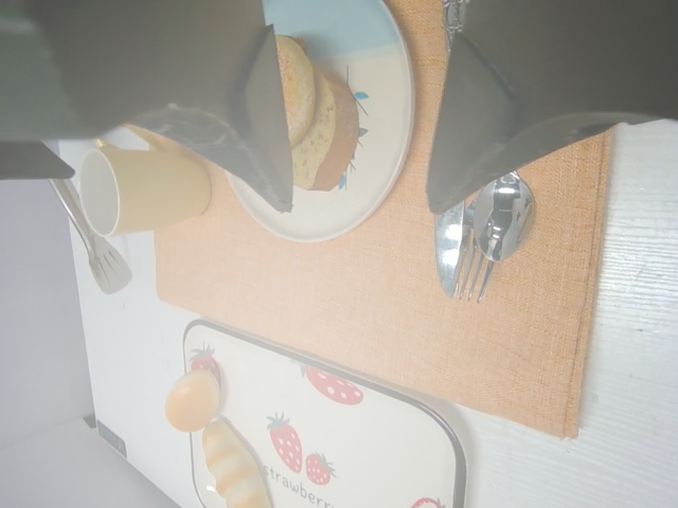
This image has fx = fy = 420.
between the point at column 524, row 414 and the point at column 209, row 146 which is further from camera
point at column 524, row 414
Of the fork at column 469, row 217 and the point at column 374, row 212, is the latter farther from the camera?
Yes.
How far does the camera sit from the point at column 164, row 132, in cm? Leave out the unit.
7.8
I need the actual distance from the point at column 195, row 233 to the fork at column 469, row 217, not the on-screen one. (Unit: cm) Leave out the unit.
31.4
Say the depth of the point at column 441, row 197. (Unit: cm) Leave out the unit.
12.7
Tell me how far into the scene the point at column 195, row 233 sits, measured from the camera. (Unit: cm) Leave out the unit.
46.2
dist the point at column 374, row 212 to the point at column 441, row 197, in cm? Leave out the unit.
19.1
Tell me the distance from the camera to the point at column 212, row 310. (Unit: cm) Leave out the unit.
45.0
